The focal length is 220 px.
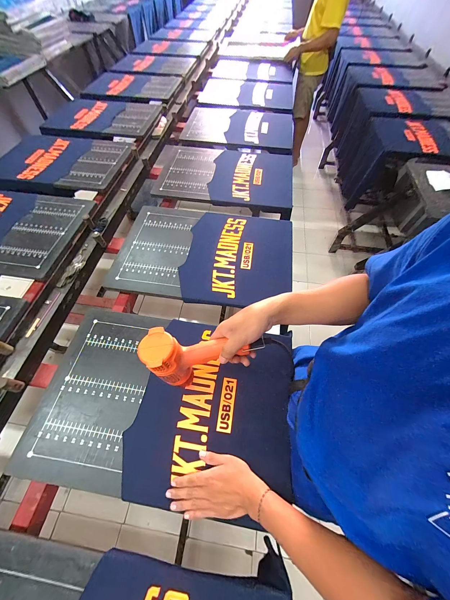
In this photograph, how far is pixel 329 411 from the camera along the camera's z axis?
338 millimetres

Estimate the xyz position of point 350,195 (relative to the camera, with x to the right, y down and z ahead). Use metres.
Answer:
(0.904, -0.751, 1.616)

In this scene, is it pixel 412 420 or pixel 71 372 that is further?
pixel 71 372

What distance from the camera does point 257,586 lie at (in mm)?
404

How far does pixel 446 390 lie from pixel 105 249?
89.9 cm

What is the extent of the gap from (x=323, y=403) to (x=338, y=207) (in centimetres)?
258.4

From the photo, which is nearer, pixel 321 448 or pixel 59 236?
pixel 321 448

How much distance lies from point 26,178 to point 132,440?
4.280 feet

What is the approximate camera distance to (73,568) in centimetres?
40.6

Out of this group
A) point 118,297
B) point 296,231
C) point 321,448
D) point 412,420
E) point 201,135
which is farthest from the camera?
point 296,231

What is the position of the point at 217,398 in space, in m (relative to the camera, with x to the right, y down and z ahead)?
(-0.017, 0.241, 0.550)

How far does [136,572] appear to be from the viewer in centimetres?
40.3

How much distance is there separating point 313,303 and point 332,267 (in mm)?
1853

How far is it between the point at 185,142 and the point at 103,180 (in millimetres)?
531

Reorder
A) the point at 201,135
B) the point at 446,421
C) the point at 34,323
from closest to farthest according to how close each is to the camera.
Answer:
the point at 446,421, the point at 34,323, the point at 201,135

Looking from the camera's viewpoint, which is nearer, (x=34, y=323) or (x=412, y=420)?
(x=412, y=420)

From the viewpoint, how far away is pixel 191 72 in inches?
74.15

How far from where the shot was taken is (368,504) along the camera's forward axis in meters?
0.246

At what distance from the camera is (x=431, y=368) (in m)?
0.212

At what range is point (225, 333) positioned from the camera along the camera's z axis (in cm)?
38.8

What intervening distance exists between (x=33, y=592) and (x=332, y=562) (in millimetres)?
511

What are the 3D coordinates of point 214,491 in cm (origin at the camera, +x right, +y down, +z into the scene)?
(-2.0, 36.9, 43.2)

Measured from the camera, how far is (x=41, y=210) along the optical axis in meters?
0.931
